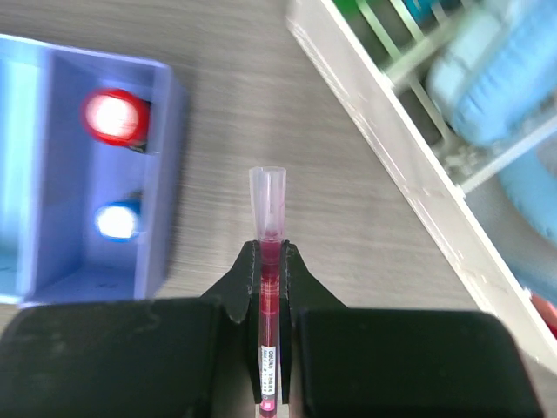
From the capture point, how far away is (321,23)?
0.708ft

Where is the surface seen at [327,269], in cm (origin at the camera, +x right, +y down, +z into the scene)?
(4.2, 5.4, 30.2)

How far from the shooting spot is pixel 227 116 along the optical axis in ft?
0.937

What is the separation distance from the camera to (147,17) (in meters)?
0.275

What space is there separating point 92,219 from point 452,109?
282mm

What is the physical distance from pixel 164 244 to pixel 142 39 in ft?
0.553

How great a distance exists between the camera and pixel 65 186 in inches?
9.57

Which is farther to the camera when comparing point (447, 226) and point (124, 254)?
point (124, 254)

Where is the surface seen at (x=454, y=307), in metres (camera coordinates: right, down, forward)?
(0.161, 0.091, 0.310)

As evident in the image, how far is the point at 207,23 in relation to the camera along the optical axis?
0.277m

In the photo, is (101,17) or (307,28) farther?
(101,17)

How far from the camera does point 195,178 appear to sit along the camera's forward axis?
0.291 meters

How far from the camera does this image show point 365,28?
27.8cm

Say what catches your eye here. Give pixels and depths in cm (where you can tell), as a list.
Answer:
- purple-blue tray (164, 174): 24.2 cm
- held red pen (268, 331)

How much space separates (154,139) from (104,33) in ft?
0.432

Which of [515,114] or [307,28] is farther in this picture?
[307,28]

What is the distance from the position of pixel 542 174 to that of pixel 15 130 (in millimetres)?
390

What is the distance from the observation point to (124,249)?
0.959 feet
